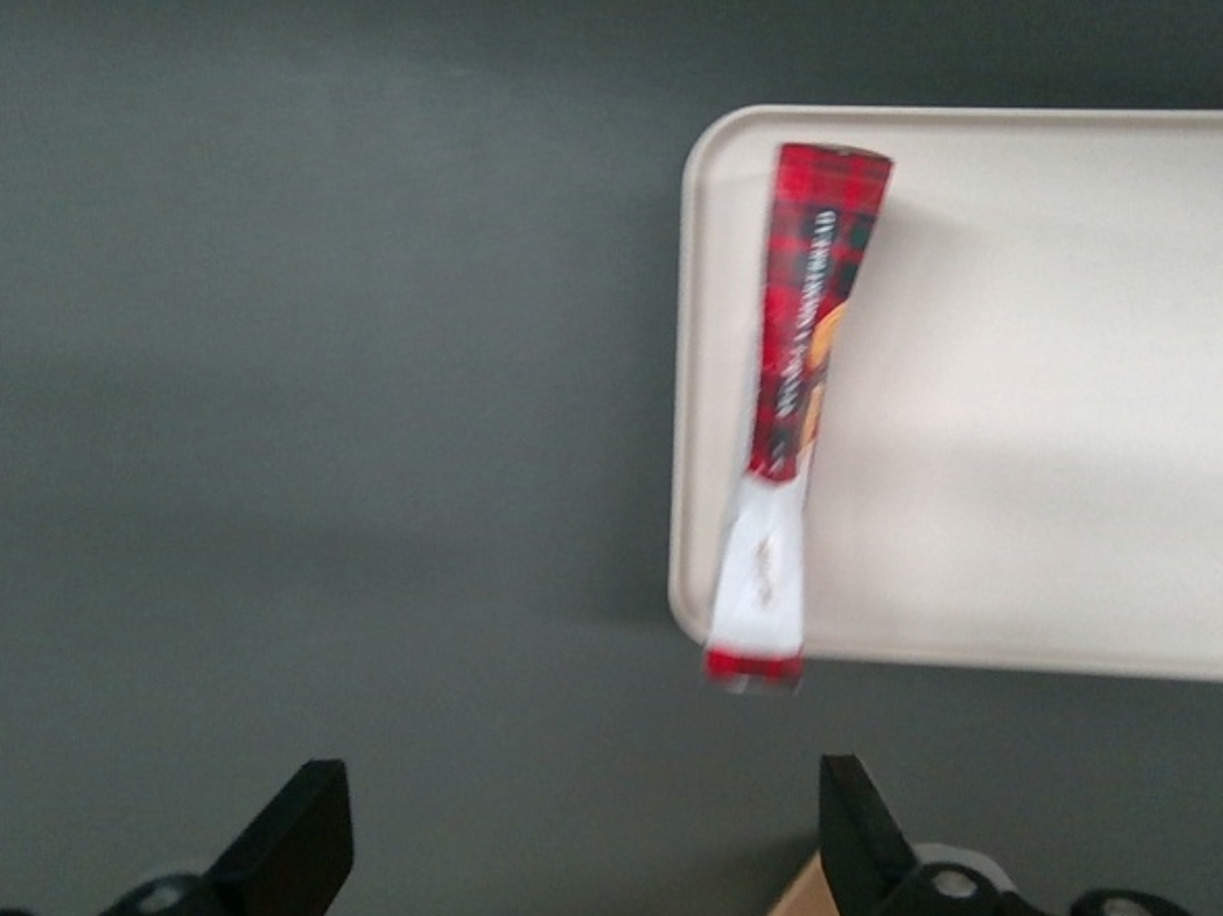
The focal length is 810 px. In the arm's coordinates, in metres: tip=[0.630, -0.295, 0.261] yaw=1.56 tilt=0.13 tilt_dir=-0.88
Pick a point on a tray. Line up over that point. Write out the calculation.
Tray: pixel (1054, 471)
Where the gripper would land: (659, 487)
Offset right in the image ≈ 0.191 m
Offset up in the image ≈ 0.010 m
Image right, in the arm's axes = (cos(yaw), sin(yaw)) = (cos(1.56), sin(1.56)) = (0.011, 1.000)
Image up, in the arm's axes = (-sin(yaw), cos(yaw)) = (-1.000, 0.011)
Move = offset right * image right + offset up * image up = 0.191 * (0.011, 1.000) + 0.010 * (-1.000, 0.011) = (-0.008, 0.191) m
New position = tip + move = (0.630, -0.295) + (-0.008, 0.191) = (0.622, -0.104) m
Length of the move = sqrt((-0.008)^2 + 0.191^2) = 0.191 m
Lined up before moving (within 0.02 m)? 0.191 >= 0.02, so no
